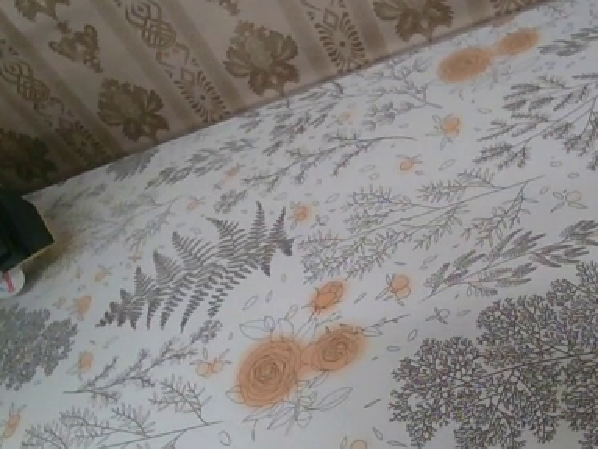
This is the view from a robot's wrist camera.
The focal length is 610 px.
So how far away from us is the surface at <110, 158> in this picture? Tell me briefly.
I'd estimate 65.2 cm.
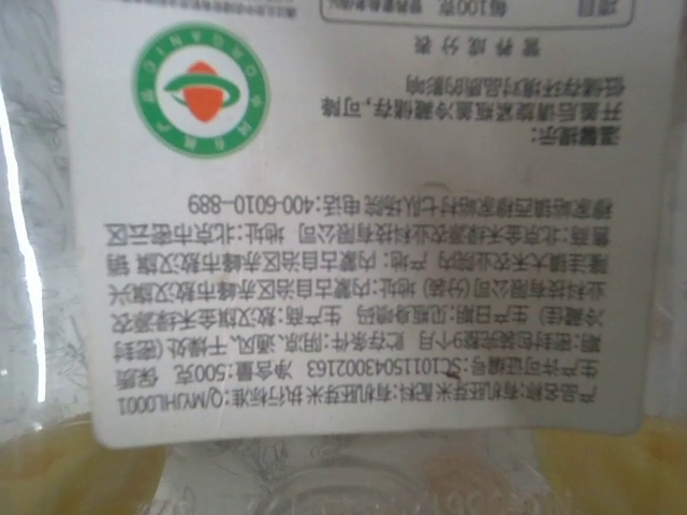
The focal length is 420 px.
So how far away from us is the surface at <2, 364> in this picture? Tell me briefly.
I'd estimate 10.3 cm.
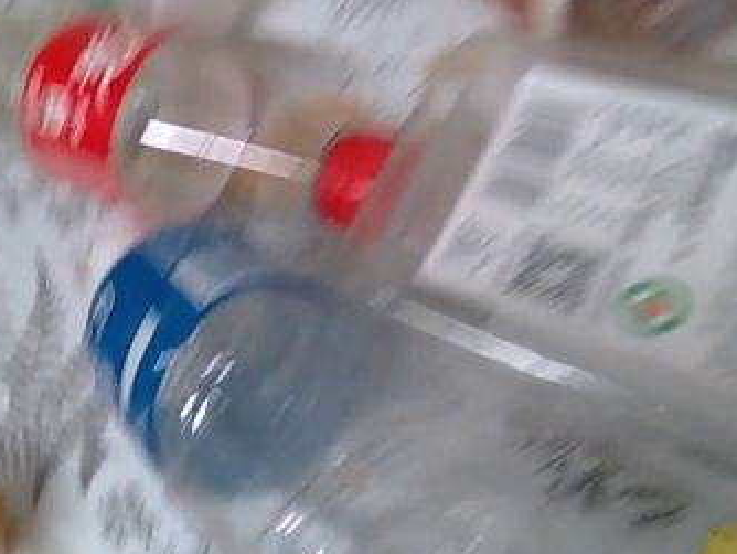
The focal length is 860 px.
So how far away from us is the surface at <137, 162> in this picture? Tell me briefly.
I'd estimate 25.5 cm.
